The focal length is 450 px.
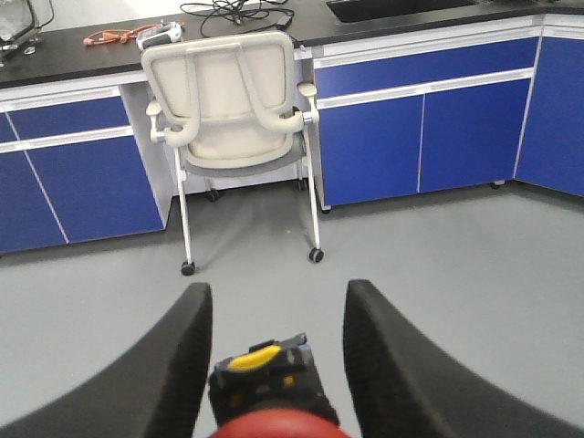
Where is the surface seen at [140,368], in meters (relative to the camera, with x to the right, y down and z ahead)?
(-0.024, 0.029, 0.077)

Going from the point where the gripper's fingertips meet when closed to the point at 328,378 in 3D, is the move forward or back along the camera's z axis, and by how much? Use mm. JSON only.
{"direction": "forward", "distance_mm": 1145}

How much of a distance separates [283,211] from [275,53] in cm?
85.7

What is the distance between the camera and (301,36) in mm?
1487

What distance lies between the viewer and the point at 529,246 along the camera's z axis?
1613 millimetres

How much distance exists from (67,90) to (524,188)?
1806mm

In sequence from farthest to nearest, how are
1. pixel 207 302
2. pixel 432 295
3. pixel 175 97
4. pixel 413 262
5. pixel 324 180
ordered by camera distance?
1. pixel 324 180
2. pixel 413 262
3. pixel 432 295
4. pixel 175 97
5. pixel 207 302

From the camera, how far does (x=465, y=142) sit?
1.737 meters

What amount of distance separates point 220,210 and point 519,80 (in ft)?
4.281

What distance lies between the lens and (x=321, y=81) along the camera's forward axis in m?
1.549

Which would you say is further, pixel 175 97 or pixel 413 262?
pixel 413 262

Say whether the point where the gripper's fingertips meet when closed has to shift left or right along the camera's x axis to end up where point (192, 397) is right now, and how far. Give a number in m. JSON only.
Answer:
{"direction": "left", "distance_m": 0.018}

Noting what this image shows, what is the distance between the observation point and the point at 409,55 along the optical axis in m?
1.532

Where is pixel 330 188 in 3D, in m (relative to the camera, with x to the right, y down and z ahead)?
(0.201, -0.046, 1.792)

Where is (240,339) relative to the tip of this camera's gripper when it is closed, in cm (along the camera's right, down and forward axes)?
(-12.4, 40.7, 128.9)

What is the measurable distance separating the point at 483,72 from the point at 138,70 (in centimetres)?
118.4

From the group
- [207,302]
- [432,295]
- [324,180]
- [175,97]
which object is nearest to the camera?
[207,302]

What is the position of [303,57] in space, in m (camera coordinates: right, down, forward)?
(0.077, -0.470, 1.493)

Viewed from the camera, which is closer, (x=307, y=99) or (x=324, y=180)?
(x=307, y=99)

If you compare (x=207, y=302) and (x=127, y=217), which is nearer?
(x=207, y=302)

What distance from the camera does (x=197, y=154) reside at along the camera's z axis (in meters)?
1.511

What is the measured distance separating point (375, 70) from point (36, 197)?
132.3cm

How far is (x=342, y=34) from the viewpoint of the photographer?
146.9 centimetres

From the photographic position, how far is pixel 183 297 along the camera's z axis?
0.336 ft

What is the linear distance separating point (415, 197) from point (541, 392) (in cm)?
94.7

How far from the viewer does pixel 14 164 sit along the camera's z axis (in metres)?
1.626

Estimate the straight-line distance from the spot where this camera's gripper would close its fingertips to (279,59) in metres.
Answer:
1.245
